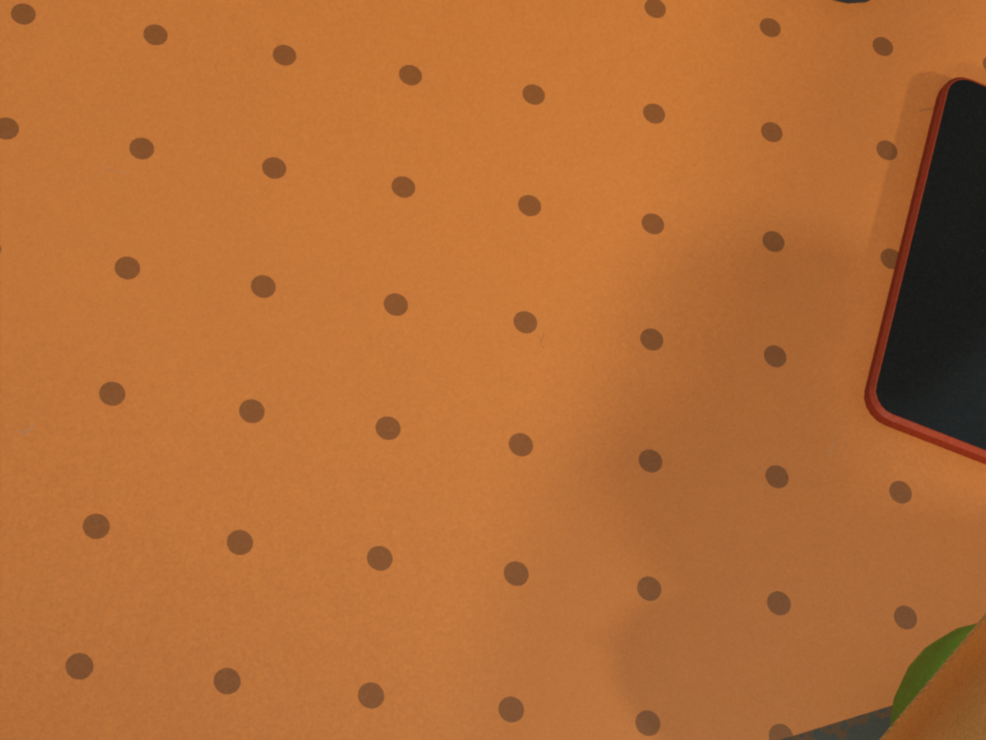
If I'm looking through this camera, how far away is the surface at (890, 320)? Use a full sentence.

In camera coordinates, the surface at (890, 320) has a depth of 80 centimeters.

What's the camera's distance to the surface at (11, 125)? Use a full sentence.

The distance from the camera to the surface at (11, 125) is 76 centimeters.

Taking depth into account, what's the distance between the surface at (946, 261) and the surface at (902, 496)? Use a full sentence.

The actual distance between the surface at (946, 261) and the surface at (902, 496) is close to 10 centimeters.

How far away does the surface at (902, 496) sit from the point where this was shot? Use a full sentence.

The range from the camera to the surface at (902, 496) is 78 centimeters.

